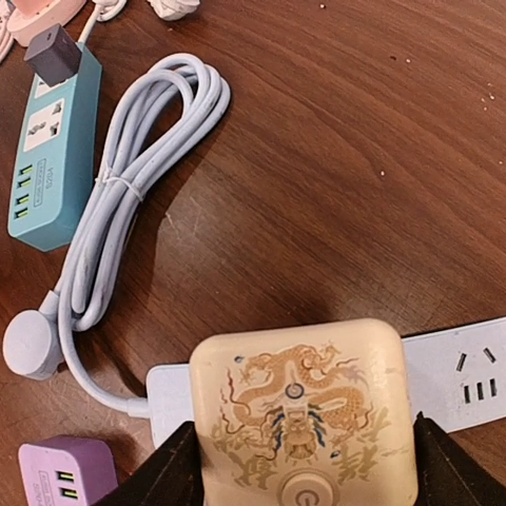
**Question:** Vertically, in the tool's frame, how far is it from the tool tip's line to the beige cube at [302, 406]? Report lengths in cm. Use signs: + is down.
**Answer:** -2.0

**Question:** Can you confirm the grey strip at [475, 375] lies to the right of the end effector? (Y/N)
**Answer:** Y

**Question:** Along the approach direction, how far must the gripper still advance to reach the grey strip at [475, 375]? Report lengths in cm.
**Answer:** 3.8

